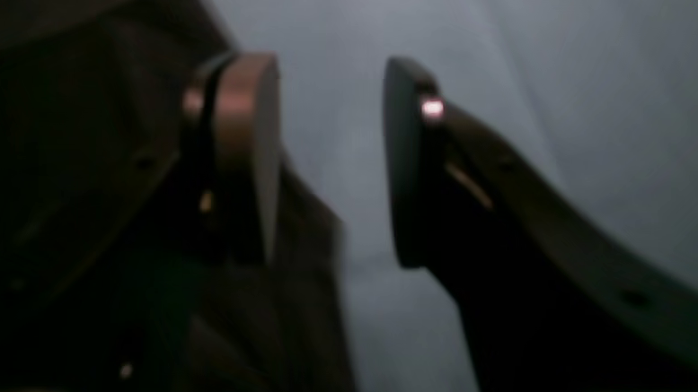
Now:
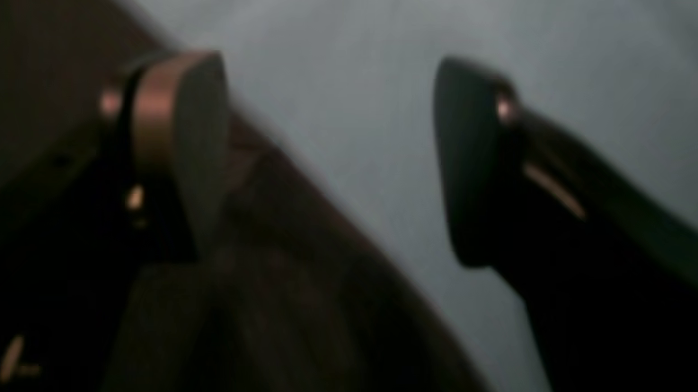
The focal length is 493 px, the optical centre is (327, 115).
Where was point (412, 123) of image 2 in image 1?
out of view
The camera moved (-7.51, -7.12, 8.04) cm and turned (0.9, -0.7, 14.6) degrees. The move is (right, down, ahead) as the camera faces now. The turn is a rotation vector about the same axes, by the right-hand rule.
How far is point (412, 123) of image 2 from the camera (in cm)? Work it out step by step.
Match in image 1: out of view, so can't triangulate
Depth ~ 18.6 cm
